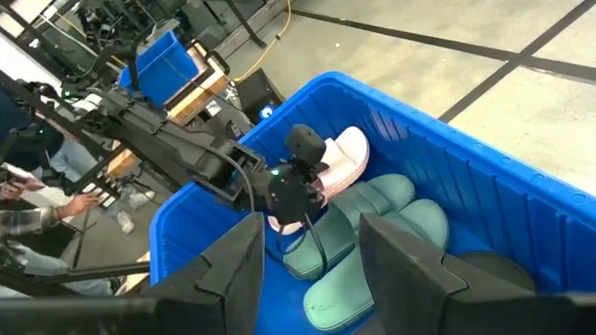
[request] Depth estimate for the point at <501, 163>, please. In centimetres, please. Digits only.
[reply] 30.7
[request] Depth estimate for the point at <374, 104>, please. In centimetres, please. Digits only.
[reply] 47.6
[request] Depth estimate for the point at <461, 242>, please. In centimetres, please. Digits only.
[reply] 46.4
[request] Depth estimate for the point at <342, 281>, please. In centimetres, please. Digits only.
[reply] 49.4
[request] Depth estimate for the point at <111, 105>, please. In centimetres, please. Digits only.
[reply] 46.9
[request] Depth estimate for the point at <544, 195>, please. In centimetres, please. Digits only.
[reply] 27.4
